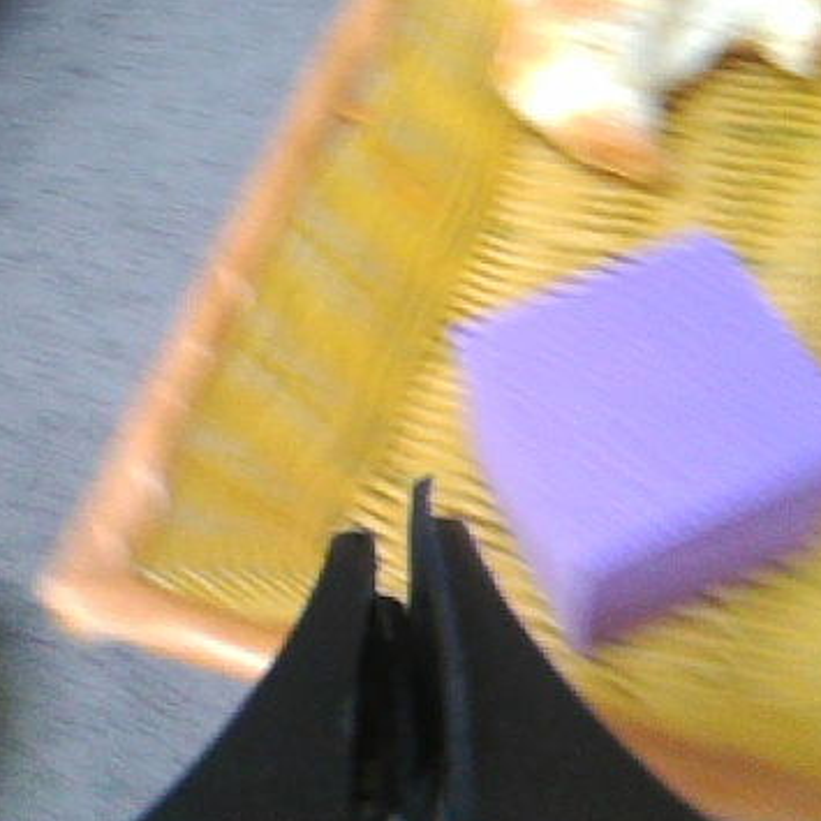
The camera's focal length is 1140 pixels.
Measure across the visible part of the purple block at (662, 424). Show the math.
Real span ≈ 7.6 cm
Opposite edges: (587, 274), (741, 582)
Span in the image = √((741 - 587)² + (582 - 274)²) = 344 px
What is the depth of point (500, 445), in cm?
23.2
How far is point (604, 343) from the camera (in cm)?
23.5
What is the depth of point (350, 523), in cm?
29.0
